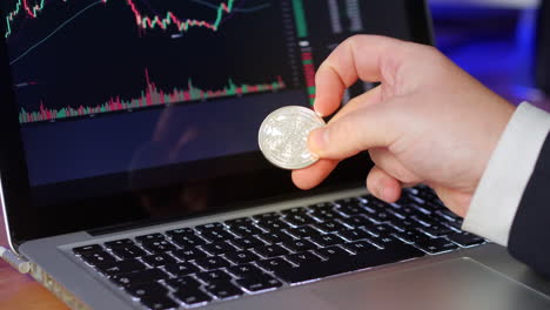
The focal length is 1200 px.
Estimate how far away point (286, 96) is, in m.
0.833
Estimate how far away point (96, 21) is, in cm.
77.3
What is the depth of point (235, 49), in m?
0.819
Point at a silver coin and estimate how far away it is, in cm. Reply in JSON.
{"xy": [289, 136], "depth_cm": 72.0}
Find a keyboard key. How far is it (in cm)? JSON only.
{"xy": [347, 263], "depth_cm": 70.0}
